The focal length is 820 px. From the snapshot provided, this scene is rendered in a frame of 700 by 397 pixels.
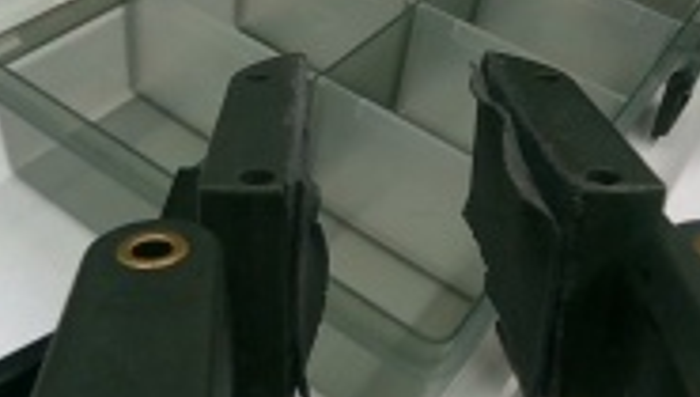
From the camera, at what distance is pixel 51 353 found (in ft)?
0.206

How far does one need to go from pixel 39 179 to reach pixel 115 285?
6.07 inches

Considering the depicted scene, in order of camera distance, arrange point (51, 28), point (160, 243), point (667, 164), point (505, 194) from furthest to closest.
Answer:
point (667, 164) > point (51, 28) > point (505, 194) > point (160, 243)

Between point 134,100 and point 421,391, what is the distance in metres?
0.131

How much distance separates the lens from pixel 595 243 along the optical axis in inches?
3.15

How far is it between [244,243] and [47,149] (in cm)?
13.8

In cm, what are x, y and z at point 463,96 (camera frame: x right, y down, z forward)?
(3.2, -3.0, 23.6)

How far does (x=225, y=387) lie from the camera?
0.224 ft

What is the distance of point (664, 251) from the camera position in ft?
0.249

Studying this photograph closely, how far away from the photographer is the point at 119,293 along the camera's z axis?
69mm

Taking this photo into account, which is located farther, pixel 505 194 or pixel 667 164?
pixel 667 164

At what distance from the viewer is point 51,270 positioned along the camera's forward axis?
201 mm

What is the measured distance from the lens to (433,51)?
233 mm

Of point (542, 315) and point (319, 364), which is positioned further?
point (319, 364)

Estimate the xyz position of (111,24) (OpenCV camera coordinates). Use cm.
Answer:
(-6.5, -4.8, 22.2)

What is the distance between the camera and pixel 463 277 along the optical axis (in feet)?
0.680

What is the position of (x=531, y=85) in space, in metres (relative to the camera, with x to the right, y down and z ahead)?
(0.022, -0.014, 0.099)

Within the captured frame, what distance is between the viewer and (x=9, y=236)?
0.678ft

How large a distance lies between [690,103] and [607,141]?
0.222 m

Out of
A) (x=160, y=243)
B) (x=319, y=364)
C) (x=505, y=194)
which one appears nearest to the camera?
(x=160, y=243)

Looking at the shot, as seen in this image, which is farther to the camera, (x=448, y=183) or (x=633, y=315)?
(x=448, y=183)

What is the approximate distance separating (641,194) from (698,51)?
0.633 feet

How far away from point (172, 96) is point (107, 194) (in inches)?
1.89
